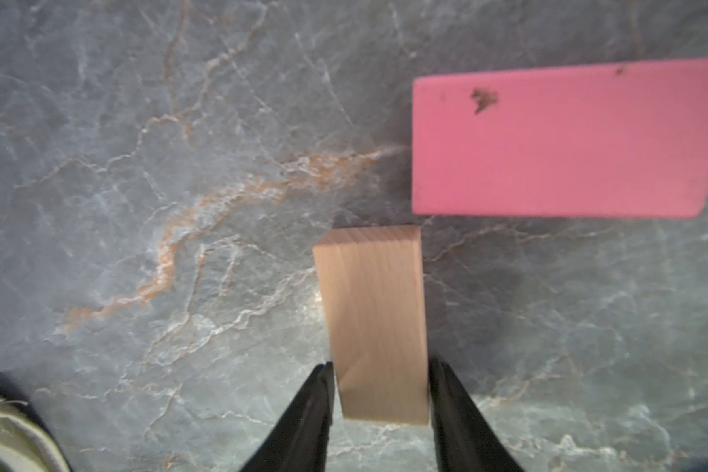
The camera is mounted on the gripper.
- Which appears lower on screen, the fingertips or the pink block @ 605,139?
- The fingertips
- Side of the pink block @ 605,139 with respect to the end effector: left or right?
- Right
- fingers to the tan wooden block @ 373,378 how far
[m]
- 0.016 meters
